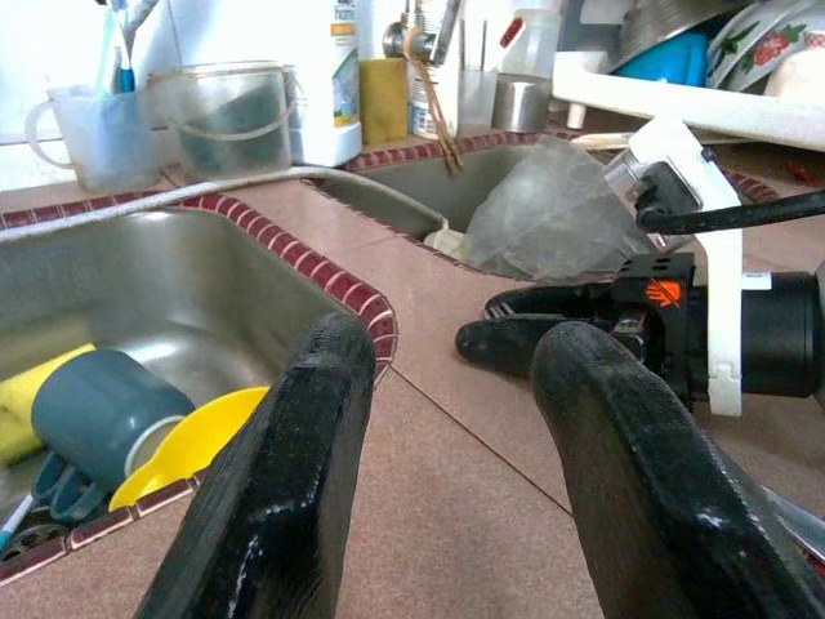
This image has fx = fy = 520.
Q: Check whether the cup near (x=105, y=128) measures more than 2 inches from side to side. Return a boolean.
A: true
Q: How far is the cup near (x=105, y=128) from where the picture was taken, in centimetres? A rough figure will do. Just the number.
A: 42
